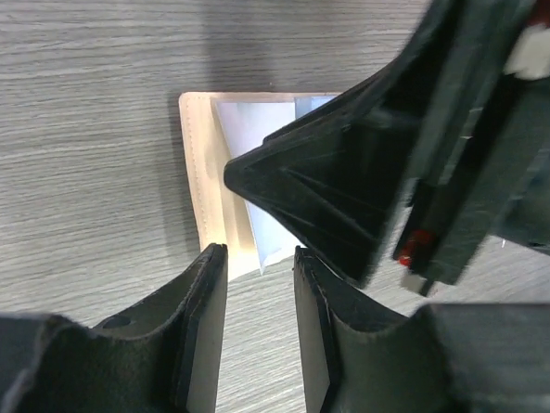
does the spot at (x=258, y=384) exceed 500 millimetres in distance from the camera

no

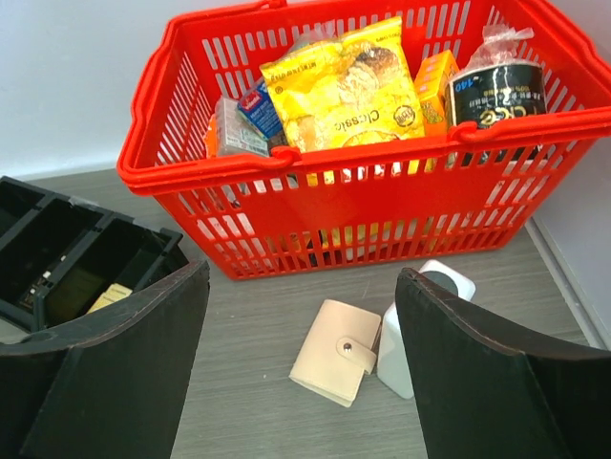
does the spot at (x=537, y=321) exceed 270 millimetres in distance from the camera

yes

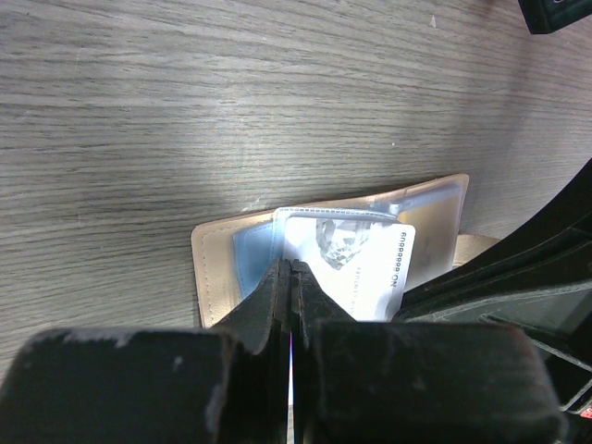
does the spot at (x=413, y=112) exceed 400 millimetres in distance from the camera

no

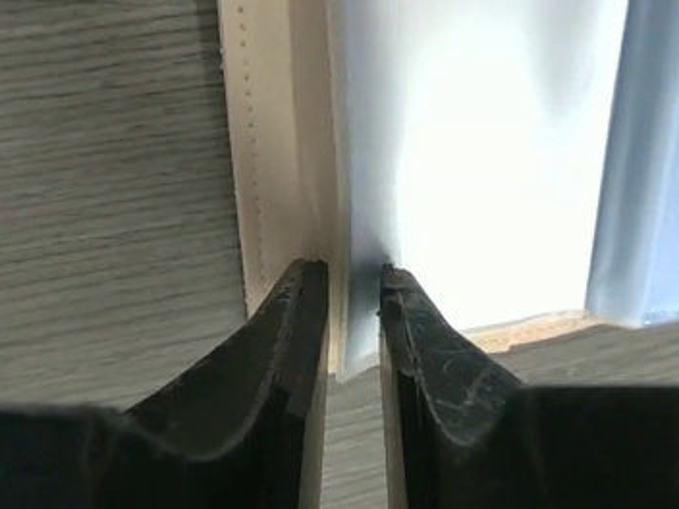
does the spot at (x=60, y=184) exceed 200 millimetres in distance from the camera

no

